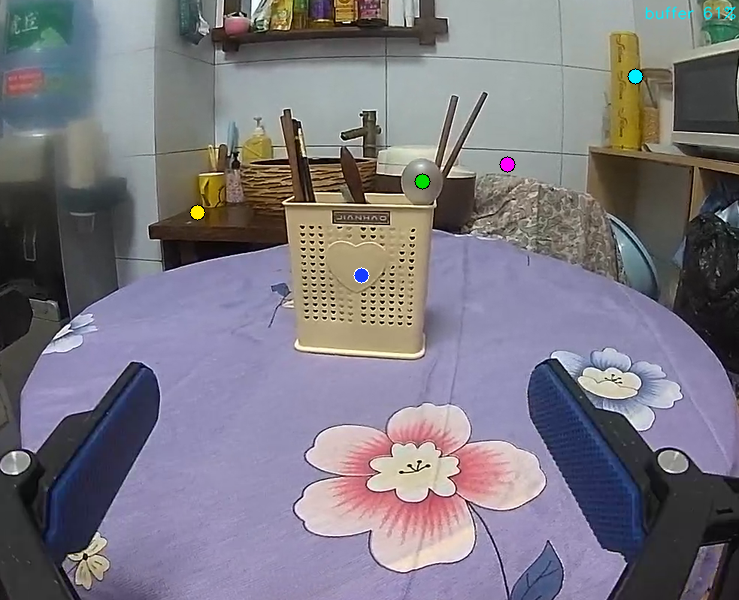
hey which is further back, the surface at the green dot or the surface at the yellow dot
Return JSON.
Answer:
{"answer": "surface at the yellow dot"}
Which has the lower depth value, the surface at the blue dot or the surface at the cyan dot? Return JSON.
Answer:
{"answer": "surface at the blue dot"}
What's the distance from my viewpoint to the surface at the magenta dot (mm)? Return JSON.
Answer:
{"answer_mm": 1420}
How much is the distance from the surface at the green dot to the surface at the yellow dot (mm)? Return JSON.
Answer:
{"answer_mm": 1036}
